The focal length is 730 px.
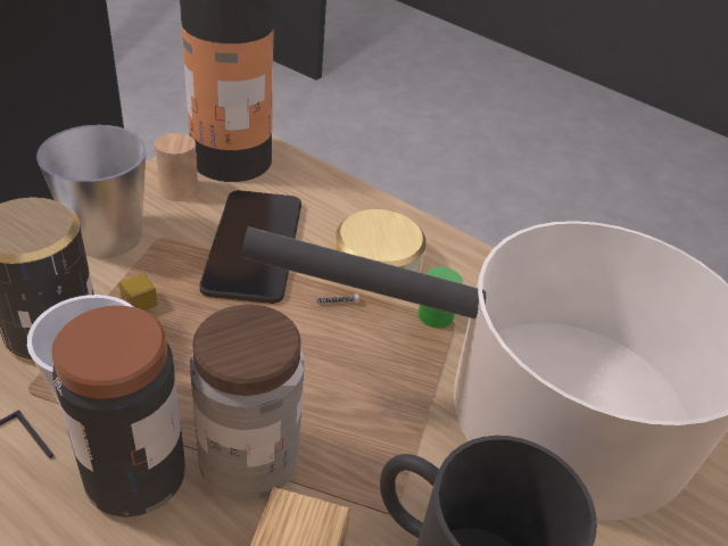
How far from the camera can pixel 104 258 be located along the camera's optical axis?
67.2 cm

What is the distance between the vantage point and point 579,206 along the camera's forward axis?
7.469 ft

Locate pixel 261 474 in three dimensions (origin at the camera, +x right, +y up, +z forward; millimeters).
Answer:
(-67, -132, 478)

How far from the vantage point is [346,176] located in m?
0.808

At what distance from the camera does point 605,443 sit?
459 mm

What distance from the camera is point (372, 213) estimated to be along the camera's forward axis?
70.4 centimetres

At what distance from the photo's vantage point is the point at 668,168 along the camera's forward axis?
8.187 ft

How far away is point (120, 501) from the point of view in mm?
467

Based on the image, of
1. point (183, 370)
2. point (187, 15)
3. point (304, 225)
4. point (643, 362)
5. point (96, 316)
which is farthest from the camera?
point (304, 225)

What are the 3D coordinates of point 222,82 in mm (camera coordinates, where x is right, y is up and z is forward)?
(-136, 183, 703)

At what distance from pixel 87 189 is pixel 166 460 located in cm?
25.8

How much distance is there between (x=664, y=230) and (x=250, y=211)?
5.954 feet

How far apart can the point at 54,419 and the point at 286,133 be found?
197.9cm

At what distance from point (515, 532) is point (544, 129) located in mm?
2309

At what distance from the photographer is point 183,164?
2.362ft

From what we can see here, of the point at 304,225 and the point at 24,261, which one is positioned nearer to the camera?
the point at 24,261

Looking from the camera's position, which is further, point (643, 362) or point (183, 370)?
point (643, 362)
